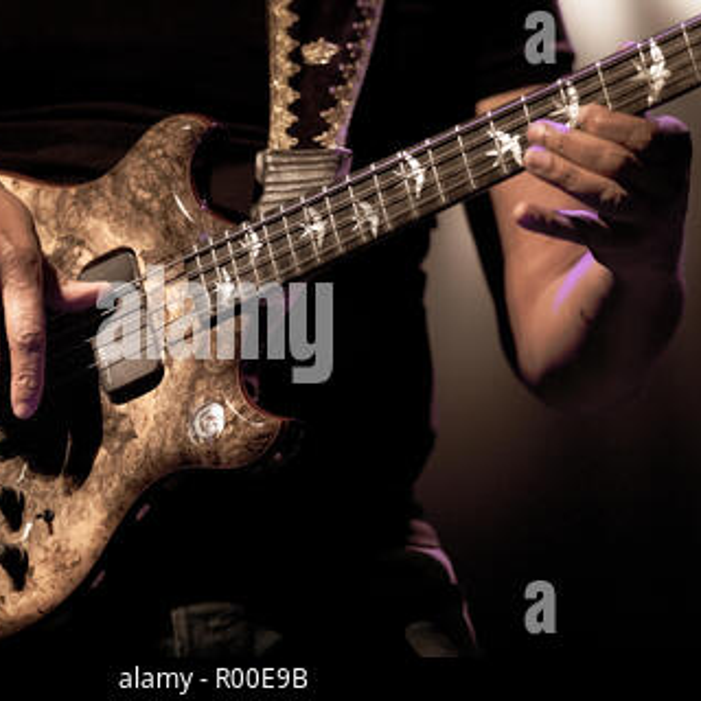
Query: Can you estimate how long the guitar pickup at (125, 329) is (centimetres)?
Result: 9.4
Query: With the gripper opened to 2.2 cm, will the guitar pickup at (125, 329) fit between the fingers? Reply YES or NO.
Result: NO
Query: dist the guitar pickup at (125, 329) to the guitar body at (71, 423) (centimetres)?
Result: 7.1
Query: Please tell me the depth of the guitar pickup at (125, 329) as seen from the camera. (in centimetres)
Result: 83.9
